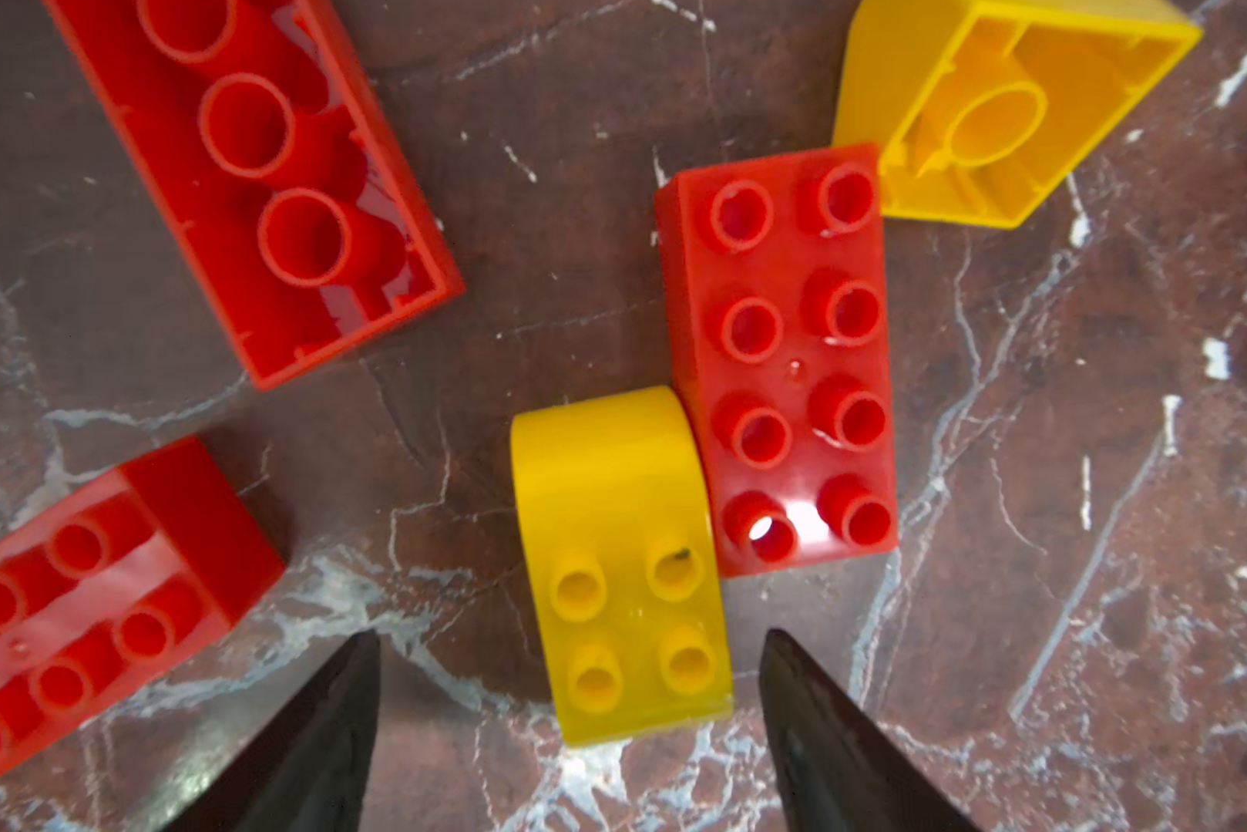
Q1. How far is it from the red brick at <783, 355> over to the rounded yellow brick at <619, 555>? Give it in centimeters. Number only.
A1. 4.1

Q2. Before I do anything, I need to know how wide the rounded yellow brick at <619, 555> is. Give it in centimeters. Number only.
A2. 3.1

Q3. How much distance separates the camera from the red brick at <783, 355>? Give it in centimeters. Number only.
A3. 8.4

